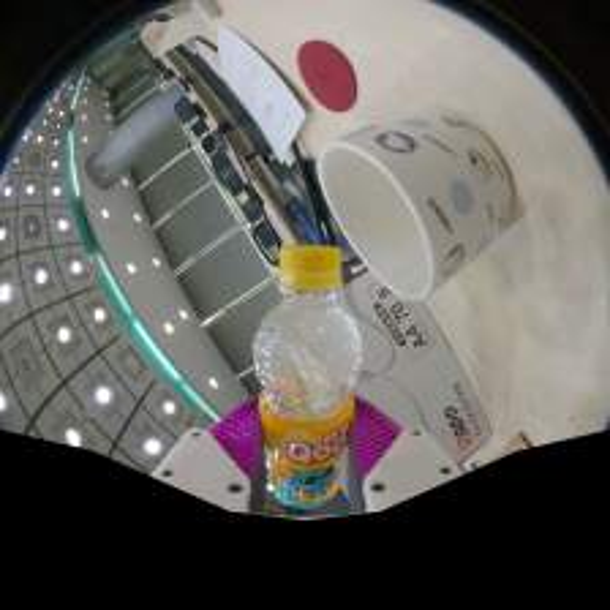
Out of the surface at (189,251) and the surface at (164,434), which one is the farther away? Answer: the surface at (189,251)
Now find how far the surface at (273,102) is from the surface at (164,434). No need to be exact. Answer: about 10 feet
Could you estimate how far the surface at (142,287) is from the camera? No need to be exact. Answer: about 11 feet
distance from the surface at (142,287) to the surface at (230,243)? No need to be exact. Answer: about 7 feet
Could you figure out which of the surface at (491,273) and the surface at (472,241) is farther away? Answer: the surface at (491,273)
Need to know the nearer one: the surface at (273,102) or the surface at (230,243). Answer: the surface at (273,102)
